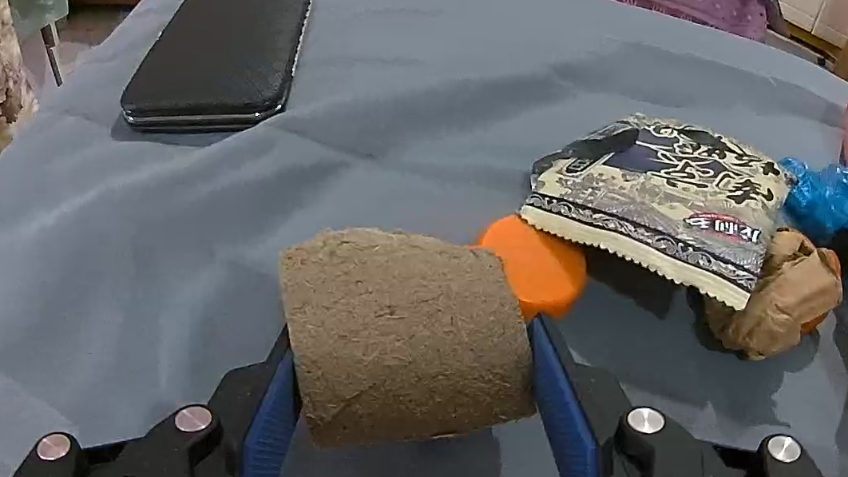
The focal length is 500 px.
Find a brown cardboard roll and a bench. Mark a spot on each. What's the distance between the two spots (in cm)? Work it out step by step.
Brown cardboard roll: at (406, 335), depth: about 10.5 cm
Bench: at (99, 256), depth: about 14.5 cm
Difference in the image plane: about 10.8 cm
Depth difference = 14.5 - 10.5 = 4.0 cm
Straight-line distance = sqrt(difference in the image plane^2 + depth difference^2) = sqrt(10.8^2 + 4.0^2) = 11.5 cm
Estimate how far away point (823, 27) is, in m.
1.914
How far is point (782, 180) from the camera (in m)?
0.167
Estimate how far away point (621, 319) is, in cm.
15.6
